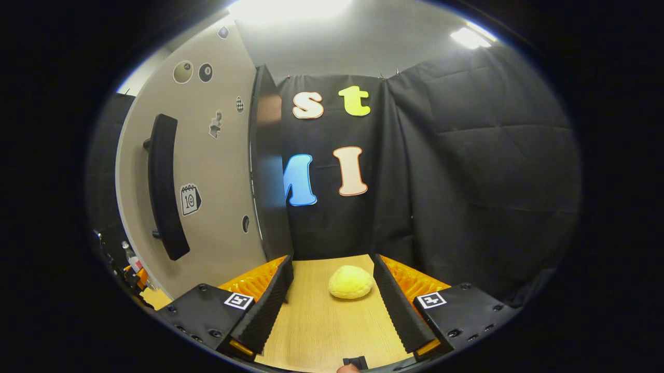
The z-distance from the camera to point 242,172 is 31.2 centimeters.
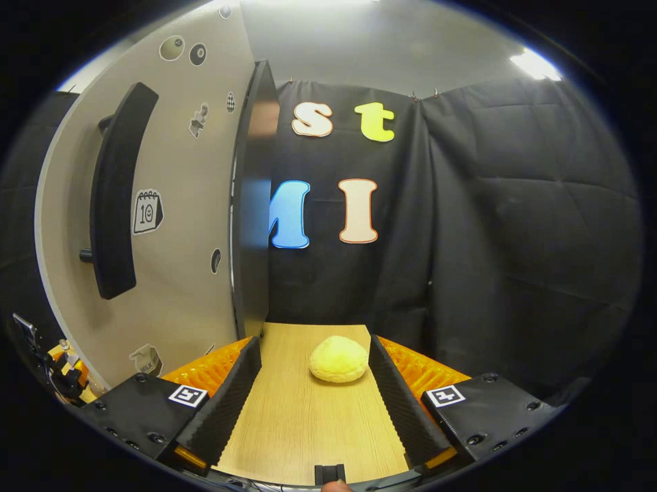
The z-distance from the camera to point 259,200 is 49.8 centimeters.
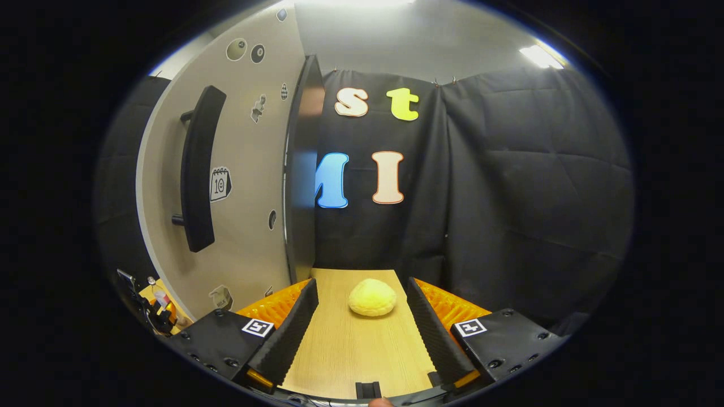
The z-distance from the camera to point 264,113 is 21.7 centimeters.
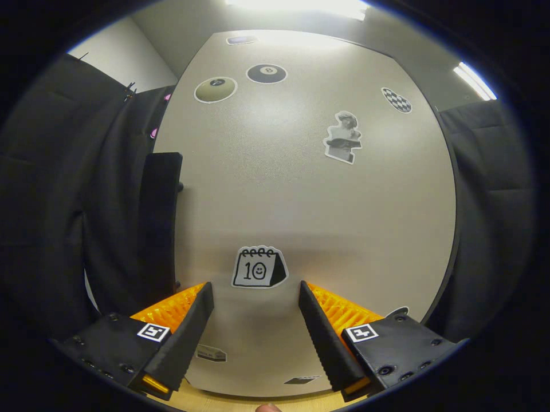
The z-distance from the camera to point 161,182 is 10.8 centimeters.
